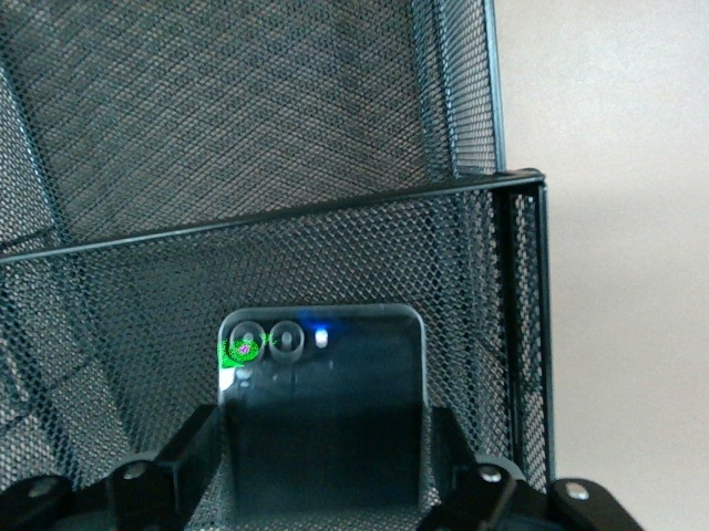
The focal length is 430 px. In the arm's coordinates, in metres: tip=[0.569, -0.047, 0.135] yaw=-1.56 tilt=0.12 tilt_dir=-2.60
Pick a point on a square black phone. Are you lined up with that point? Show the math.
Square black phone: pixel (322, 415)
Going straight down, the gripper lands at: (328, 423)
Offset right in the image: about -0.002 m
Offset up in the image: about 0.014 m
Image right, in the arm's axes = (cos(yaw), sin(yaw)) = (cos(-1.56), sin(-1.56)) = (0.011, -1.000)
Image up, in the arm's axes = (-sin(yaw), cos(yaw)) = (1.000, 0.011)
Move = offset right * image right + offset up * image up = -0.002 * (0.011, -1.000) + 0.014 * (1.000, 0.011) = (0.014, 0.002) m
Goal = tip + move = (0.569, -0.047) + (0.014, 0.002) = (0.583, -0.045) m
Distance to move = sqrt(0.014^2 + 0.002^2) = 0.014 m
Lined up (within 0.02 m)? 0.014 < 0.02, so yes
